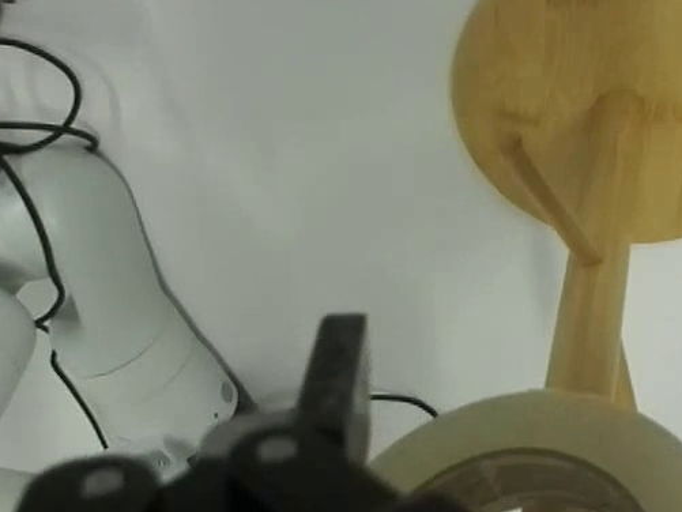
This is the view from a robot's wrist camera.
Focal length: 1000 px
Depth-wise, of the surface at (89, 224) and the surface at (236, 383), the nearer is the surface at (89, 224).
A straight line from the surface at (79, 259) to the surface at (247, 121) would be 13 centimeters long.
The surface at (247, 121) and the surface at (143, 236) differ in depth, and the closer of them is the surface at (247, 121).
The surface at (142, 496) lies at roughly 11 centimeters from the camera.
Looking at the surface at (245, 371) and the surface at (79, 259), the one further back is the surface at (245, 371).
